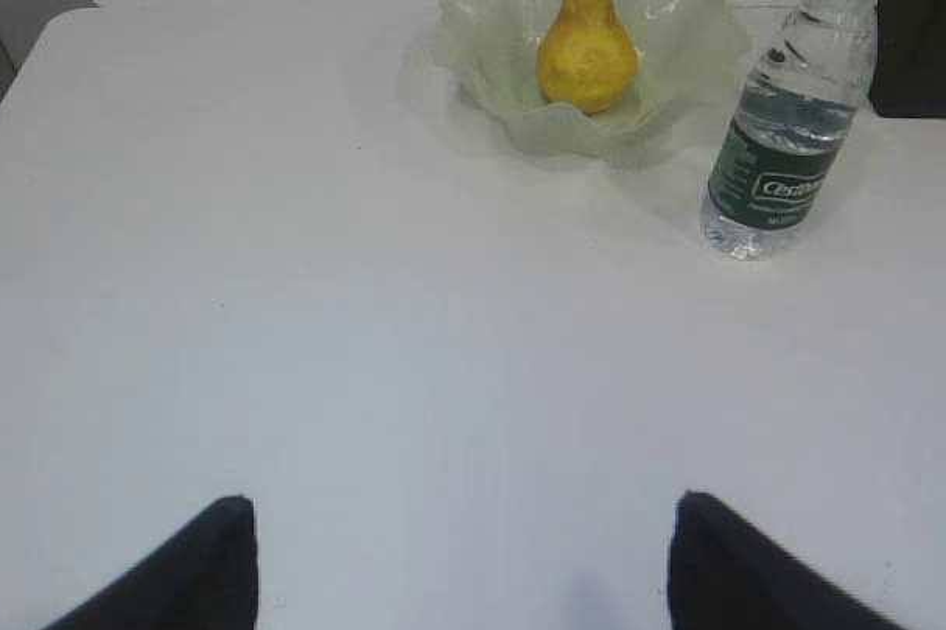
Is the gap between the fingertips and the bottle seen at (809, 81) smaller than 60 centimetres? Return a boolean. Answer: true
